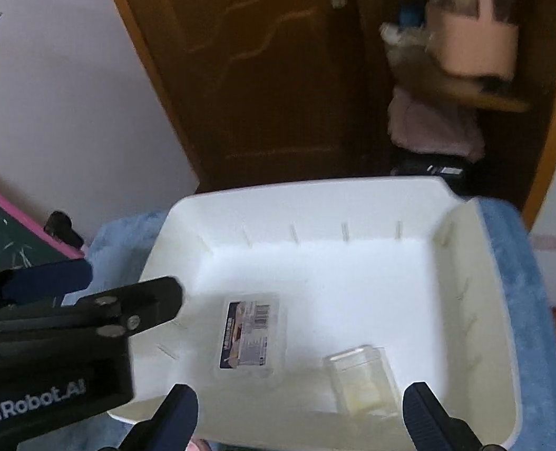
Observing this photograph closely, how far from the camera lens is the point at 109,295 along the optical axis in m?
0.101

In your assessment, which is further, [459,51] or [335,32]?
[335,32]

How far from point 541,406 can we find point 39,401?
1.103 ft

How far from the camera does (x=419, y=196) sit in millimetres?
299

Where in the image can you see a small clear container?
[360, 377]

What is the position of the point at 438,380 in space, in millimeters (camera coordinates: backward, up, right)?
(-233, -129, 140)

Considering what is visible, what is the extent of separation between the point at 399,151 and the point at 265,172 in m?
0.742

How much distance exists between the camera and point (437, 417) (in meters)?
0.074

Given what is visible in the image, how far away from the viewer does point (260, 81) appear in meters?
1.174

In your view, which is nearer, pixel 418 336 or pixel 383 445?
pixel 383 445

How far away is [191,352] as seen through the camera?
31.5 centimetres

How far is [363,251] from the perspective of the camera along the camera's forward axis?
351mm

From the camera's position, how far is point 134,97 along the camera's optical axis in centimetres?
113.6

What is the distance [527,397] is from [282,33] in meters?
1.187

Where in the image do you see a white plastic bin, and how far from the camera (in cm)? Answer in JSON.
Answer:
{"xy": [492, 298], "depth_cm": 19.9}

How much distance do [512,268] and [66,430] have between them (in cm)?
56.0

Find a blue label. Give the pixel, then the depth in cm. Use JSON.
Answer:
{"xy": [251, 335], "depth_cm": 27.5}

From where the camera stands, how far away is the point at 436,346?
256 millimetres

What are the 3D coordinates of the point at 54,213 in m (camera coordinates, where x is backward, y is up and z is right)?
(-0.576, 0.055, -0.474)

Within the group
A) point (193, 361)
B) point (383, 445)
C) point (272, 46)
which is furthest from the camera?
point (272, 46)
